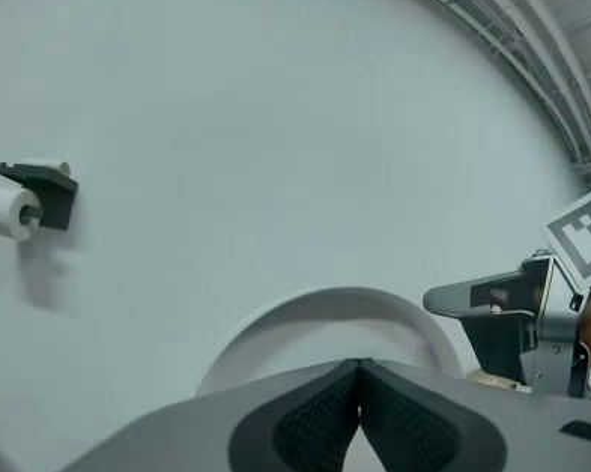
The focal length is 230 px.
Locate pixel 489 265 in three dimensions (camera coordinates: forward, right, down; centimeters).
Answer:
(67.3, 74.5, 11.1)

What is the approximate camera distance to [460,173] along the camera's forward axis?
2.209ft

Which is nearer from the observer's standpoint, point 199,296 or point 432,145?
point 199,296

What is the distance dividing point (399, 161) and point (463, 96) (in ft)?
2.046

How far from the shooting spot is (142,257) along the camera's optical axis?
0.418 meters

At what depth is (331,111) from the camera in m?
0.556

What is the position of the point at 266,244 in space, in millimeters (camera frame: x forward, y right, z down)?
(479, -59, 17)

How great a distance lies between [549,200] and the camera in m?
0.965

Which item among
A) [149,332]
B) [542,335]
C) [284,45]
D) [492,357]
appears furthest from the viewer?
[284,45]

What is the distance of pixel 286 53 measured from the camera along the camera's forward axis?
1.779 ft

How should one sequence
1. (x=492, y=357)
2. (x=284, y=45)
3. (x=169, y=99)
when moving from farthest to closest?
(x=284, y=45)
(x=169, y=99)
(x=492, y=357)

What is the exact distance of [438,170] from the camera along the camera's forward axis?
639 millimetres

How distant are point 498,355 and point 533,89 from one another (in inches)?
95.43

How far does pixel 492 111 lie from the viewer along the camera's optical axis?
823mm

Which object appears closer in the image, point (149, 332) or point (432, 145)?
point (149, 332)

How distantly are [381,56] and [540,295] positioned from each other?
0.865m

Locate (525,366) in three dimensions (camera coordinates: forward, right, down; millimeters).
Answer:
(101, 170, 102)

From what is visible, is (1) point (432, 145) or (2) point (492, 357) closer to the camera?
(2) point (492, 357)

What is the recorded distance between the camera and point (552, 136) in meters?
1.189

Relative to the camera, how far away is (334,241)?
51.7 centimetres

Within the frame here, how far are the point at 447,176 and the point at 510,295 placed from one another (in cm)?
67.8

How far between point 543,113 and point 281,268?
8.799ft

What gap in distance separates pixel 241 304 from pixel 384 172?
0.484 metres
